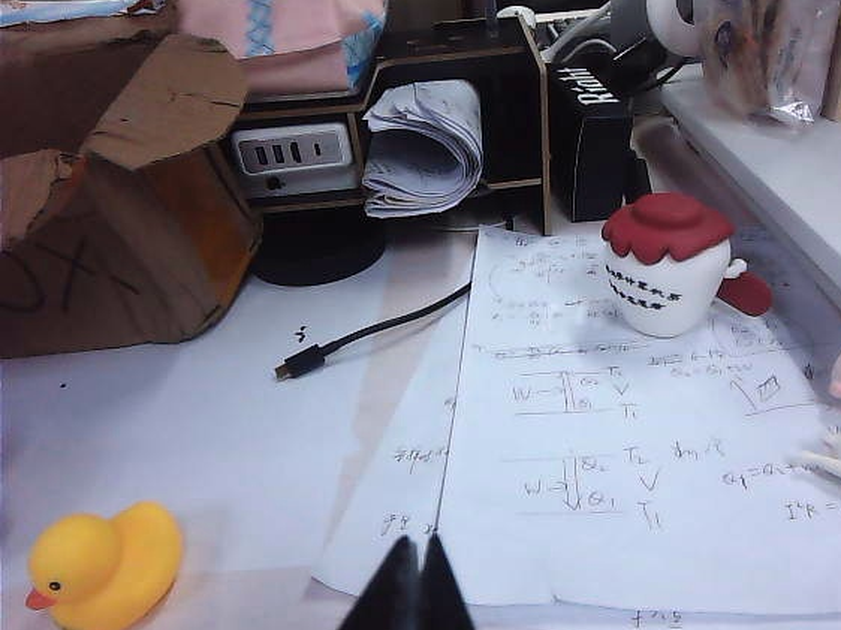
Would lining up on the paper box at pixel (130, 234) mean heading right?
No.
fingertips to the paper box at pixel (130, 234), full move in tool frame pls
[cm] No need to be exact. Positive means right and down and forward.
[-18, 8, 25]
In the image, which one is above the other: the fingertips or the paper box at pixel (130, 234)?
The paper box at pixel (130, 234).
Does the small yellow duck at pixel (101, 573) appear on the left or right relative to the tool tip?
left
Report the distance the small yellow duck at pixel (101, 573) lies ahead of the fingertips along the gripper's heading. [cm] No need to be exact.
8
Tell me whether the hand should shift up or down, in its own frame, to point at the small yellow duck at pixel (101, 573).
down
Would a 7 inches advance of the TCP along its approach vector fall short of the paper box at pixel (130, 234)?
Yes.
